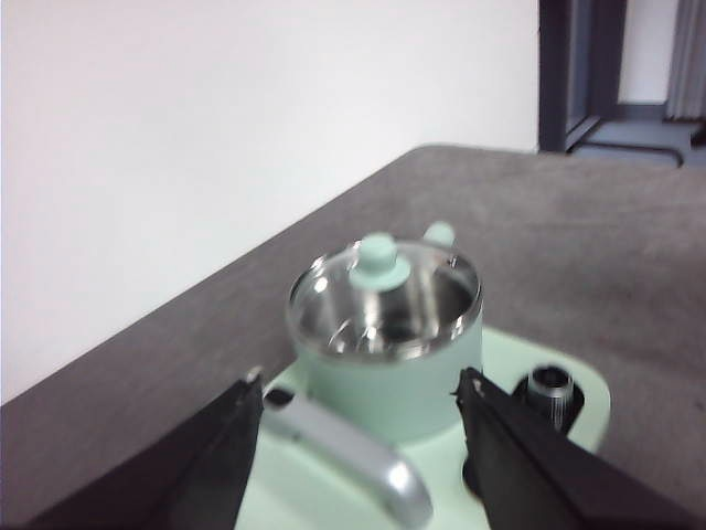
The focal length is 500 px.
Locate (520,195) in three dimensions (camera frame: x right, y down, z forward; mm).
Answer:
(262, -115, 829)

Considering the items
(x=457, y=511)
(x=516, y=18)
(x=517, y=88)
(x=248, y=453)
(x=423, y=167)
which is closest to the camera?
(x=248, y=453)

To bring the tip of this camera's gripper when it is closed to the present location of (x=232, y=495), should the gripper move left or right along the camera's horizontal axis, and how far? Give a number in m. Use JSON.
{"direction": "left", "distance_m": 0.027}

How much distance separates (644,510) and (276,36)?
81.2 cm

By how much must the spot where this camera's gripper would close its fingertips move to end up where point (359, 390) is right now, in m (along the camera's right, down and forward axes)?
(-0.003, 0.061, 0.239)

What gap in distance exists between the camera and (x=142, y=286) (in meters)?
0.69

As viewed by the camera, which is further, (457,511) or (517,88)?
(517,88)

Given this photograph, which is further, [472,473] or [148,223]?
[148,223]

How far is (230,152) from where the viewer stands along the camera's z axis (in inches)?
29.41

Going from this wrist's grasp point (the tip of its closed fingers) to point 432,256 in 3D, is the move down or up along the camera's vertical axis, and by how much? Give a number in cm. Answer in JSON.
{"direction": "up", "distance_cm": 3.8}

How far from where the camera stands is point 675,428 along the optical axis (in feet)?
1.39

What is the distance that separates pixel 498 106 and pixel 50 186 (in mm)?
1098

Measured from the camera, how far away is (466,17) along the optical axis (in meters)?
1.13

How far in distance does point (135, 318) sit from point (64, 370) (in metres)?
0.10

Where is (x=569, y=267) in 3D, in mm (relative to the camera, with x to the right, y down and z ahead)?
(265, 3, 640)

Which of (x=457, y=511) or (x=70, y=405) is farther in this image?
(x=70, y=405)

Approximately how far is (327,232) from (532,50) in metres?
0.96

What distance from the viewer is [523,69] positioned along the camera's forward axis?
4.566 ft

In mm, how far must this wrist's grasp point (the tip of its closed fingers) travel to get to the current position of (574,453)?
53

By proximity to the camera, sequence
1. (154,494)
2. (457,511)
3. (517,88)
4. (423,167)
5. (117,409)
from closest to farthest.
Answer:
(154,494) → (457,511) → (117,409) → (423,167) → (517,88)

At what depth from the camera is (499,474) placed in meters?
0.09

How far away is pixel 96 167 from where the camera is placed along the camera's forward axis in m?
0.61

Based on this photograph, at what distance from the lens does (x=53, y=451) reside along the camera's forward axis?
1.701ft

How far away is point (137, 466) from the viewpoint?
81 millimetres

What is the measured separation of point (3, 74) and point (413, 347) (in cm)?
51.5

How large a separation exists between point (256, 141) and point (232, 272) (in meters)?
0.21

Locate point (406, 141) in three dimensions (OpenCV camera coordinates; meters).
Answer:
(0.096, -0.264, 1.069)
